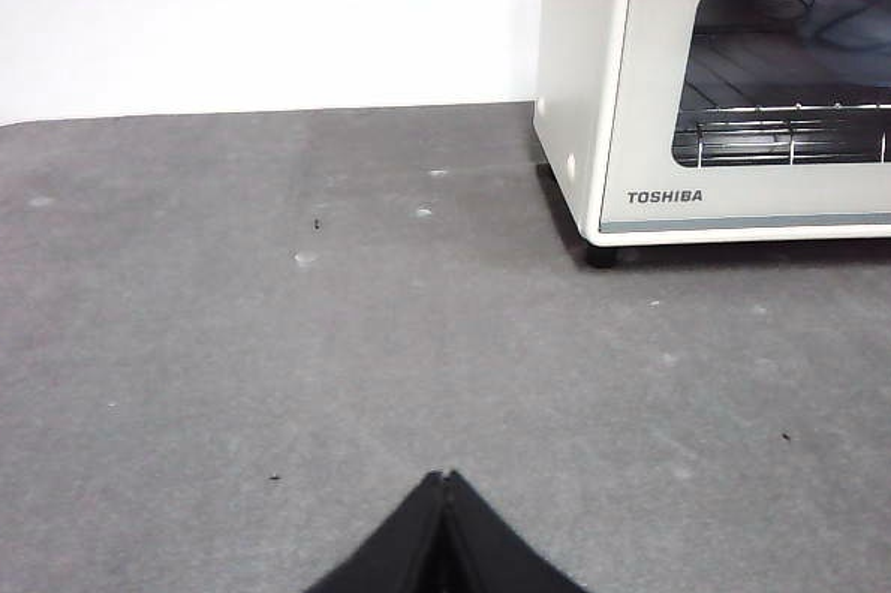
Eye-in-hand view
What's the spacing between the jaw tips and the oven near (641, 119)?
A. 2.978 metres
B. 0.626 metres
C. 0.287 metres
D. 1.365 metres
C
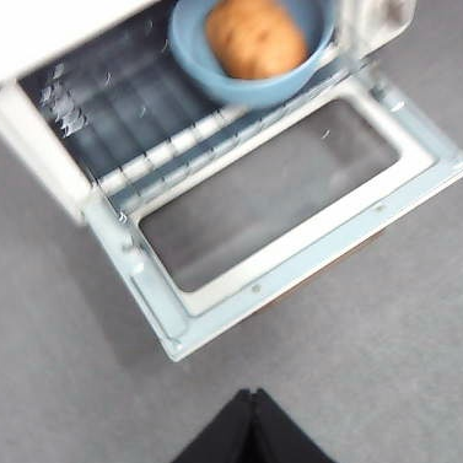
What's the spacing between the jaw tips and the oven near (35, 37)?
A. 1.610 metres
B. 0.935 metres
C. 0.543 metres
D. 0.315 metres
D
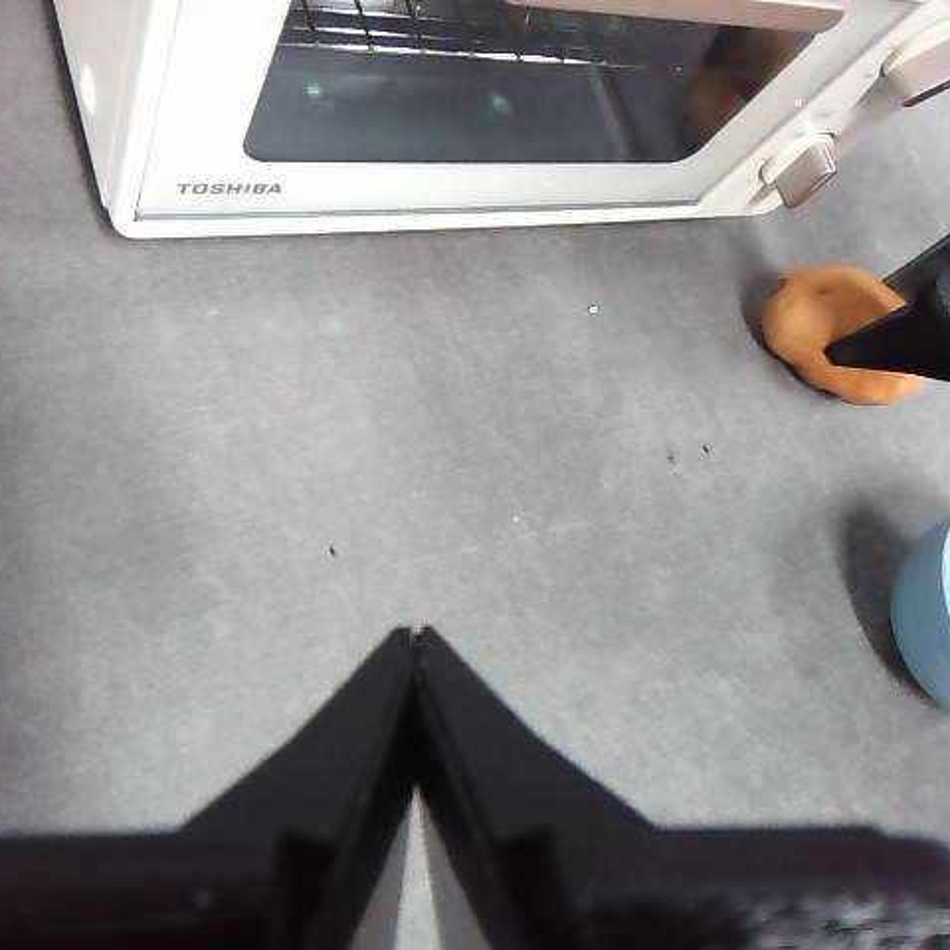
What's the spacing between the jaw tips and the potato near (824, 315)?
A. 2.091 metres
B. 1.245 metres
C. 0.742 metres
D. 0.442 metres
D
